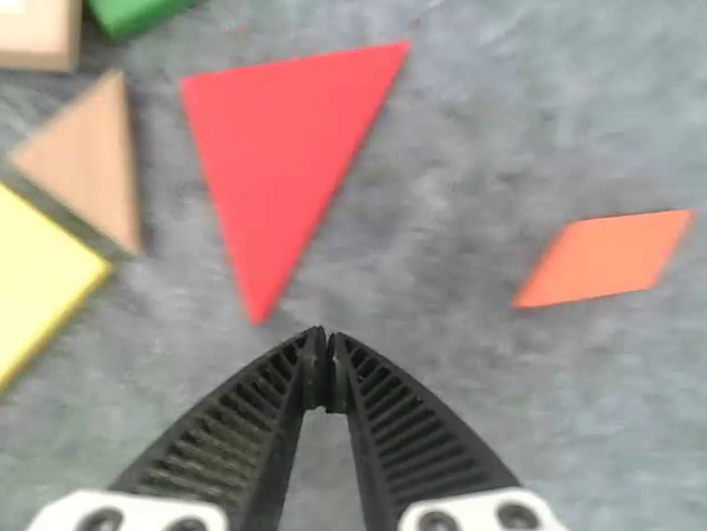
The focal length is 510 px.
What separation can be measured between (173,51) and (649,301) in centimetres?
17.1

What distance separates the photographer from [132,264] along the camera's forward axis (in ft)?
0.435

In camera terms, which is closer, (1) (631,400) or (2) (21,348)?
(2) (21,348)

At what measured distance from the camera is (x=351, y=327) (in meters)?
0.146

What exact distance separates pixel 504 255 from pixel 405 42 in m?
0.074

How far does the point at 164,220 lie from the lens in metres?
0.136

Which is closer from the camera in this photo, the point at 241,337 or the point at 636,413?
the point at 241,337

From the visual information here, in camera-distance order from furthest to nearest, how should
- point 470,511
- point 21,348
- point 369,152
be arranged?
point 369,152, point 21,348, point 470,511

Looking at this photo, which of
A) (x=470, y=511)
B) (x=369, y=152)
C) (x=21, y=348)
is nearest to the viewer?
(x=470, y=511)

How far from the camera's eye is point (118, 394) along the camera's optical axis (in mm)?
129

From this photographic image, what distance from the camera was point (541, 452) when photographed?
0.159m

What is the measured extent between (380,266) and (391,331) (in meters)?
0.019

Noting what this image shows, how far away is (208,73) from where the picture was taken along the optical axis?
14.2 centimetres

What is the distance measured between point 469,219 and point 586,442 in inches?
3.16

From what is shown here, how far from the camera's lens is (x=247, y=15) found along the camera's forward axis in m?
0.146

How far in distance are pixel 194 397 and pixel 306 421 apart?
31 millimetres

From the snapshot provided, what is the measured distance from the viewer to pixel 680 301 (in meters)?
0.181

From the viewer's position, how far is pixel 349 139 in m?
0.148

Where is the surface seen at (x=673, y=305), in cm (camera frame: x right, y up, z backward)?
(11.2, -1.4, -18.0)

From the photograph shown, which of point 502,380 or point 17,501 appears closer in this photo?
point 17,501

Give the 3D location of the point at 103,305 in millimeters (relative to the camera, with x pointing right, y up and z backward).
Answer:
(-63, -10, -130)

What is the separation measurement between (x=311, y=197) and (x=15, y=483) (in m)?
0.101

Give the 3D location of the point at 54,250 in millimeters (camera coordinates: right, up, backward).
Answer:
(-71, 3, -121)
